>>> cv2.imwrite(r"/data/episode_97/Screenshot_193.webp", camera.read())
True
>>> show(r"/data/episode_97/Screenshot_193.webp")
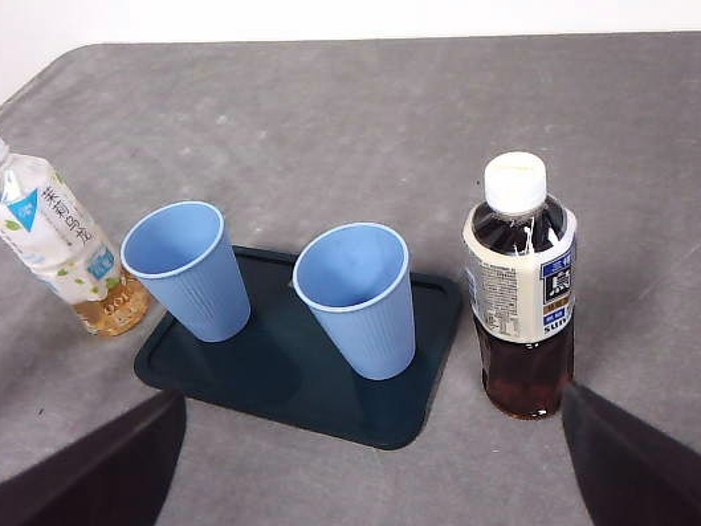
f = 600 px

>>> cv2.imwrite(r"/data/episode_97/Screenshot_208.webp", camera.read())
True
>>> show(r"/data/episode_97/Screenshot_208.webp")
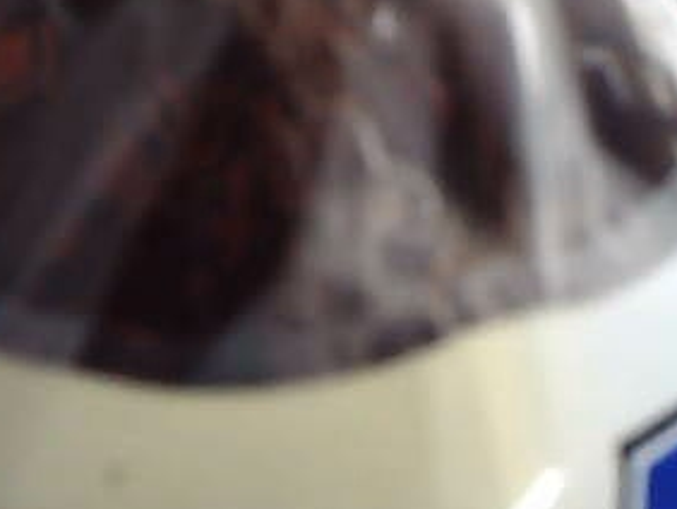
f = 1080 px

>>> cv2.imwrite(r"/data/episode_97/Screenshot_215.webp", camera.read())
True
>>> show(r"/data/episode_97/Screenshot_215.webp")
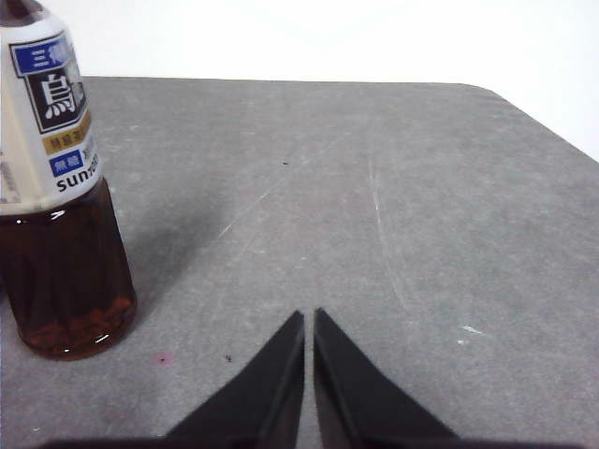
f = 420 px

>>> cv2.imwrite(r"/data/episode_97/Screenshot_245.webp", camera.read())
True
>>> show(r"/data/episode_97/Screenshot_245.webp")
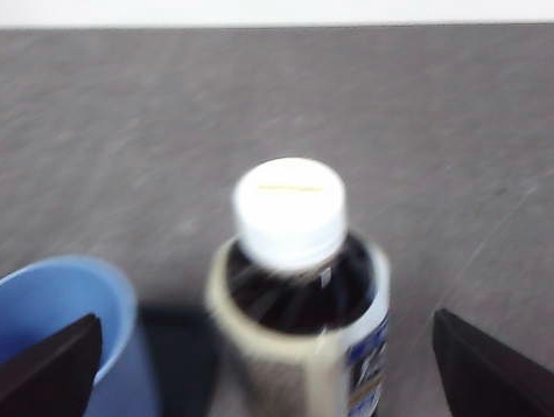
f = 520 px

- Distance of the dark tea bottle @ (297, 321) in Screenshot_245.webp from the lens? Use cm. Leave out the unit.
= 15.5
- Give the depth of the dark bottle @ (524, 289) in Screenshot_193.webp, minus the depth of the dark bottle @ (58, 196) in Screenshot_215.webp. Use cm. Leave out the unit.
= 14.8
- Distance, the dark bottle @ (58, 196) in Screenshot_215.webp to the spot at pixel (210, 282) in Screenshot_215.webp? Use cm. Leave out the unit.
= 13.8
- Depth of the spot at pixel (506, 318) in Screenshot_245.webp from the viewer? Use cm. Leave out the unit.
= 34.8
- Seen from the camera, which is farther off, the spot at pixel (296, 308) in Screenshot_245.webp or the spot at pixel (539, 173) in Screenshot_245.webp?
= spot at pixel (539, 173) in Screenshot_245.webp
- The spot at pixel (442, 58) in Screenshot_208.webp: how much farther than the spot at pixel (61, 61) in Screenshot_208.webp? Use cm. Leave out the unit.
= 3.8
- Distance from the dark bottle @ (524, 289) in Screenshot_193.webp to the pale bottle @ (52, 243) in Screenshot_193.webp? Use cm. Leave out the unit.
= 37.7
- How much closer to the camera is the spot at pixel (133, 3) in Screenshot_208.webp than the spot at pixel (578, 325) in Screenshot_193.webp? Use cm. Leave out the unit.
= 27.2
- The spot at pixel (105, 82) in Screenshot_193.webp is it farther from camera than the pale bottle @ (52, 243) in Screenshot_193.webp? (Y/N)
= Y
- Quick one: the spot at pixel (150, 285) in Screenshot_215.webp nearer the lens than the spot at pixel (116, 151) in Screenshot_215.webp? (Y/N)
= Y
